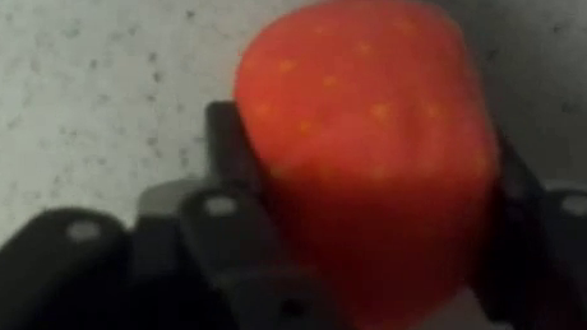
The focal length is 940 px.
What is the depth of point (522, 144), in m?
0.19
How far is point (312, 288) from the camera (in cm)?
10.1
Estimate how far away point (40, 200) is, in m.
0.20
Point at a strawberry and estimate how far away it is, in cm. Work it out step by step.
Position in the image: (364, 96)
Edges: (323, 1), (437, 308)
Apparent size = √((437 - 323)² + (308 - 1)²) = 327 px
Real size ≈ 5.4 cm
Distance from the camera = focal length · real size / apparent size = 940 · 5.4 / 327 = 15.5 cm
